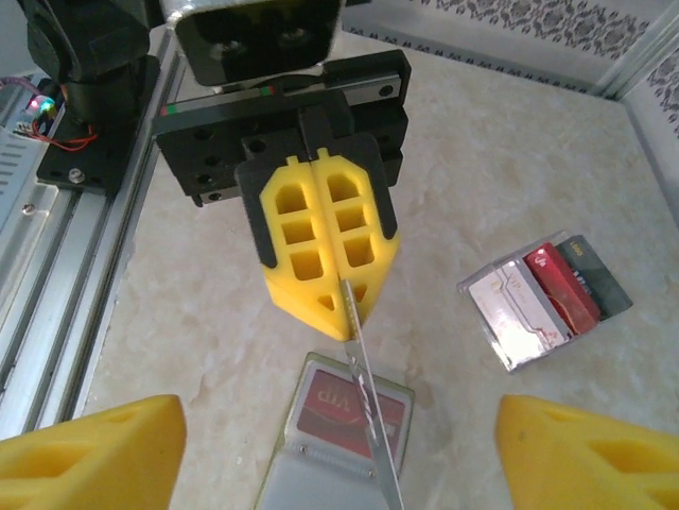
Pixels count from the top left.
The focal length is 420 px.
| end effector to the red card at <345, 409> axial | 19.3 centimeters |
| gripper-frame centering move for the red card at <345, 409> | 0.5 centimeters right and 19.4 centimeters down |
